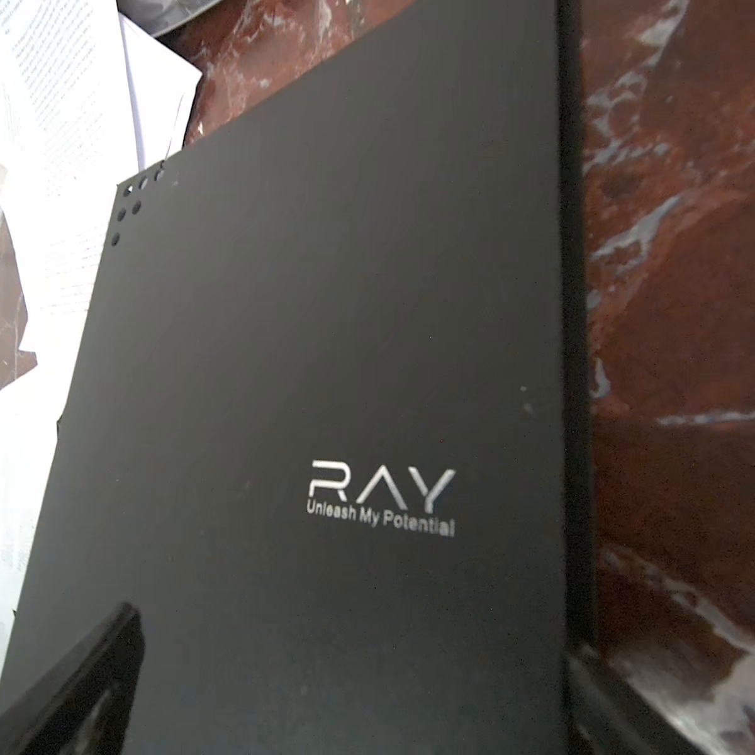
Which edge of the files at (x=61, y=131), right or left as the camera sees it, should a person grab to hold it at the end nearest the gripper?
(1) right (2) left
(1)
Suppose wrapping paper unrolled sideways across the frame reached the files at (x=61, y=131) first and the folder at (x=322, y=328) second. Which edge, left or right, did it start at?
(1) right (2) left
(2)
